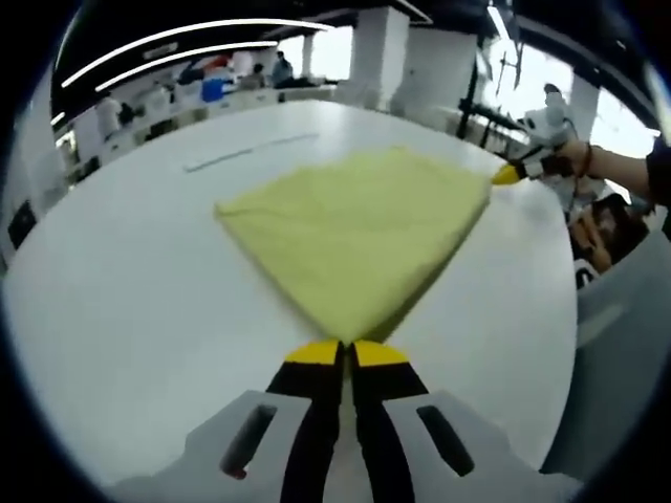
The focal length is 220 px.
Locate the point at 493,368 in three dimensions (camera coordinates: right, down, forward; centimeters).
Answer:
(10.4, 8.4, 11.2)

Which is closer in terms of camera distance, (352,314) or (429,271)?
(352,314)

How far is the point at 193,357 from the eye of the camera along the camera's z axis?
11.3cm

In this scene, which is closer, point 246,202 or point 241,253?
point 241,253

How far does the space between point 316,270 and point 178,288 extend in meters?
0.124

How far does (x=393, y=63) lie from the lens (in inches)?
112.29

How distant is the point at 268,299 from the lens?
0.155 m

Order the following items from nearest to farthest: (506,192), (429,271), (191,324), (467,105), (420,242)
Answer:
(191,324)
(429,271)
(420,242)
(506,192)
(467,105)

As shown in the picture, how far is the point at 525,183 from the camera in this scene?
40.1 cm

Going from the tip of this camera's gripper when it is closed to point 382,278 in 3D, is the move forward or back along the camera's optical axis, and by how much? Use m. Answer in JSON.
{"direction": "forward", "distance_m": 0.041}

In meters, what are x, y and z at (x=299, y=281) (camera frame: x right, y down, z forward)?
(-0.033, 0.025, 0.162)

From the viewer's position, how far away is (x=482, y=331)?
13.5 cm

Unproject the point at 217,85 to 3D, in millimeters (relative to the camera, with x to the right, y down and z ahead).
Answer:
(-1229, -1580, 1464)

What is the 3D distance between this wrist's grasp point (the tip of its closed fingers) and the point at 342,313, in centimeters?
1.9

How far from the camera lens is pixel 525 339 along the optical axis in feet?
0.412

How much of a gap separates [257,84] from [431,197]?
4326mm

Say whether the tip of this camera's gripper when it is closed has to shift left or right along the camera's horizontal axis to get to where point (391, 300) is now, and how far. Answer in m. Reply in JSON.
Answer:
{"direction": "right", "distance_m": 0.036}

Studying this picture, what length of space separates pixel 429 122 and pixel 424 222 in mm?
4544

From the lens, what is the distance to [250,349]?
0.410 ft

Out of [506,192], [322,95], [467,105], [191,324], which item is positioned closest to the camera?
[191,324]

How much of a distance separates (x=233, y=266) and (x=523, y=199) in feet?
1.586

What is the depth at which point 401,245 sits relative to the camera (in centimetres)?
19.3

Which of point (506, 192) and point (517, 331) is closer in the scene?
point (517, 331)

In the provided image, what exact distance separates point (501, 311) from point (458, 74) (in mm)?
4557

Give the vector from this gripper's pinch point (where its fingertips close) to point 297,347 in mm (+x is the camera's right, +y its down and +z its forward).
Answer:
(-27, 13, 5)

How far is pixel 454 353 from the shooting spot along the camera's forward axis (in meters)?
0.125

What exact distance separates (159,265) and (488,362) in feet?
0.962
